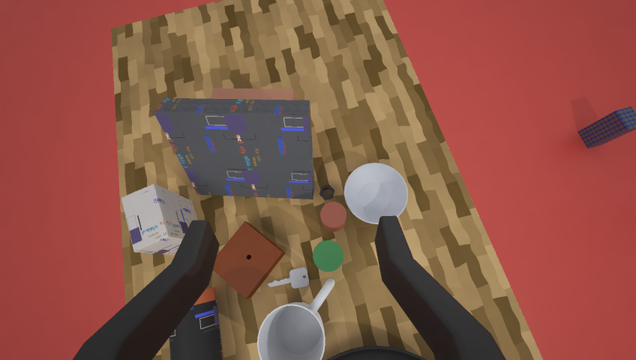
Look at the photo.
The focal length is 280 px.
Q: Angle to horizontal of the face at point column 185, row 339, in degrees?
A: 4°
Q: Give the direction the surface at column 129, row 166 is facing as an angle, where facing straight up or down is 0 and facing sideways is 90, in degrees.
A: 0°
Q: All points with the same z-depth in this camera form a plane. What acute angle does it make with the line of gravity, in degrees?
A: 73°
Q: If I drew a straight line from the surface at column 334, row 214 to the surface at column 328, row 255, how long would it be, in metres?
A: 0.052 m
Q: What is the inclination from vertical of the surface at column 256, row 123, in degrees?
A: 26°
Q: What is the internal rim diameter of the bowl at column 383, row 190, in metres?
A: 0.083 m
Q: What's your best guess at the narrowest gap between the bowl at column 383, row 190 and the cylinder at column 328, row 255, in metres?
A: 0.045 m
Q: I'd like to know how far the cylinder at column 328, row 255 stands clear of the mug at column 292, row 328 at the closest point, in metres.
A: 0.008 m
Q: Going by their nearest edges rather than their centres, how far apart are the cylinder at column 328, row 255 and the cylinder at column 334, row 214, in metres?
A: 0.017 m
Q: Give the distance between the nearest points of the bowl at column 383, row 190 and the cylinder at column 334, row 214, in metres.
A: 0.007 m
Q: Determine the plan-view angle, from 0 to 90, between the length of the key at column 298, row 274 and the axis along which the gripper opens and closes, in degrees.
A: 11°
